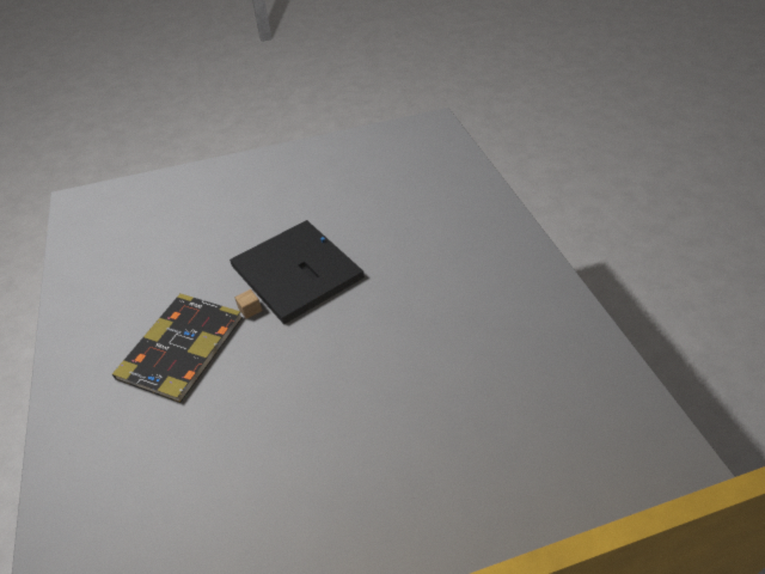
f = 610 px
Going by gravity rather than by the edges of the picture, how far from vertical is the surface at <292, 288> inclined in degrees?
Around 90°.

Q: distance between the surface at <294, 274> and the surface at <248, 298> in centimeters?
Around 9.6cm.

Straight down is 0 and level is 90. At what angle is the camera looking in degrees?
Around 43°.

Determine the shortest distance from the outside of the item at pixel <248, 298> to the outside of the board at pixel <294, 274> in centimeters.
Around 1.1cm.

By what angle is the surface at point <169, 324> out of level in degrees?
Around 0°.

